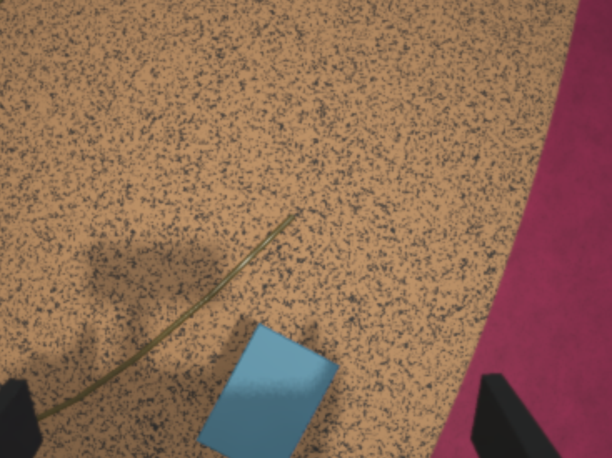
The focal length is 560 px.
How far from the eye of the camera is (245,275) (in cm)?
30.2

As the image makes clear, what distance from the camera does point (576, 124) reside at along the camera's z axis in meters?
1.20

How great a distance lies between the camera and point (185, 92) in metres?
0.32

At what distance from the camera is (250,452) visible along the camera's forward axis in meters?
0.23

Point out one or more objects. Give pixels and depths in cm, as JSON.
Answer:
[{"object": "block", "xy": [267, 402], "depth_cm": 23.0}]

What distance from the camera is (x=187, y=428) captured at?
11.18 inches

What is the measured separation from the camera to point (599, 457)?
1059 millimetres

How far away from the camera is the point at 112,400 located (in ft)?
0.93
